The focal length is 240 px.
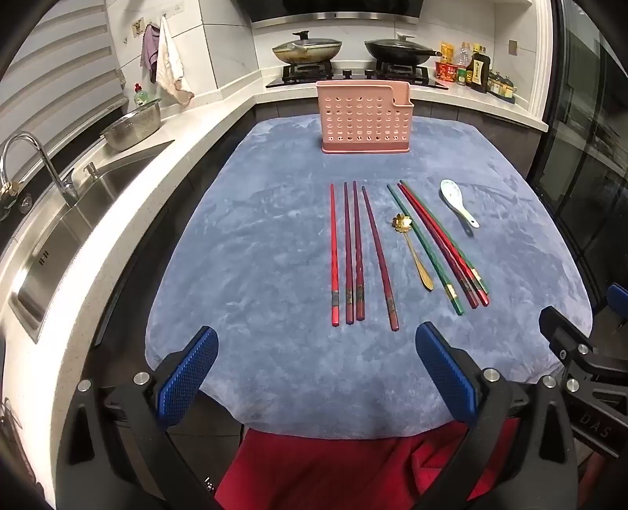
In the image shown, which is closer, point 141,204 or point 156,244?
point 141,204

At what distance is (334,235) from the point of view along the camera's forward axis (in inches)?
12.62

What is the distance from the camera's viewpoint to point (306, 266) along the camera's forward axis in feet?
0.969

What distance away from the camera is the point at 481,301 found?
23.6 cm

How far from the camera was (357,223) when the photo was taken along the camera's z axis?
332 mm

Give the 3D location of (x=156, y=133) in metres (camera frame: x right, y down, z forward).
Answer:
(-0.556, -0.425, 0.634)

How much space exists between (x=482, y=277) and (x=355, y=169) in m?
0.286

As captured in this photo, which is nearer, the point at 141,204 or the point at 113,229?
the point at 113,229

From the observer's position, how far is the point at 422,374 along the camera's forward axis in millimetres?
200

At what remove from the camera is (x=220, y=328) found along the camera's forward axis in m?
0.255

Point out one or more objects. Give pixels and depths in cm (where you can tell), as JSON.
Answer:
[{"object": "sink", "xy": [70, 219]}, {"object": "gold flower-shaped spoon", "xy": [414, 251], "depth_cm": 29.4}, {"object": "pink perforated utensil holder", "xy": [367, 117], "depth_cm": 39.7}, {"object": "blue cloth", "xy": [255, 235], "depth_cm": 33.8}, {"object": "white ceramic spoon", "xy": [457, 202], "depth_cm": 33.1}]

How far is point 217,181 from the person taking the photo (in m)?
0.452

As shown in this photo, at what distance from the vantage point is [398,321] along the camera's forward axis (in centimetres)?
24.0

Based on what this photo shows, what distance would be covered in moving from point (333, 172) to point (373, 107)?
151mm

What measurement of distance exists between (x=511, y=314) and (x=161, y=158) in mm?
695

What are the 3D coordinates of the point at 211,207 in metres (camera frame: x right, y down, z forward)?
(-0.184, -0.084, 0.397)

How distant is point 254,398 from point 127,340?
24.8cm
